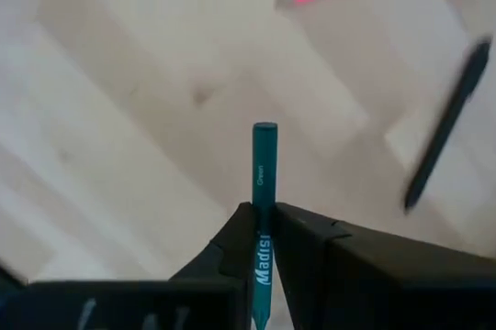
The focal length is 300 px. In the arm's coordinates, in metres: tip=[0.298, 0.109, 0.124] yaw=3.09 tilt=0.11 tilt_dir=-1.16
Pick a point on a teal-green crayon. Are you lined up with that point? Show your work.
Teal-green crayon: at (264, 174)
Where the gripper would land: (261, 144)
Error right in the image ≈ -0.002 m
Error up in the image ≈ 0.016 m, after correcting for the viewing angle (in raw pixels, the point is below the landing spot)
Image right, in the arm's axes = (cos(yaw), sin(yaw)) = (cos(3.09), sin(3.09)) = (-0.999, 0.052)
Image up, in the arm's axes = (-sin(yaw), cos(yaw)) = (-0.052, -0.999)
Move = error right * image right + error up * image up = -0.002 * (-0.999, 0.052) + 0.016 * (-0.052, -0.999) = (0.001, -0.016) m
Goal = tip + move = (0.298, 0.109) + (0.001, -0.016) = (0.299, 0.093) m
Distance to move = sqrt(0.001^2 + (-0.016)^2) = 0.016 m
Lined up (within 0.02 m)? 0.016 < 0.02, so yes
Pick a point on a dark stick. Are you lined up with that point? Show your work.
Dark stick: at (448, 124)
Where the gripper would land: (261, 144)
Error right in the image ≈ 0.149 m
Error up in the image ≈ 0.018 m
Image right, in the arm's axes = (cos(yaw), sin(yaw)) = (cos(3.09), sin(3.09)) = (-0.999, 0.052)
Image up, in the arm's axes = (-sin(yaw), cos(yaw)) = (-0.052, -0.999)
Move = error right * image right + error up * image up = 0.149 * (-0.999, 0.052) + 0.018 * (-0.052, -0.999) = (-0.150, -0.010) m
Goal = tip + move = (0.298, 0.109) + (-0.150, -0.010) = (0.148, 0.099) m
Distance to move = sqrt((-0.150)^2 + (-0.010)^2) = 0.150 m
Lined up (within 0.02 m)? 0.150 >= 0.02, so no
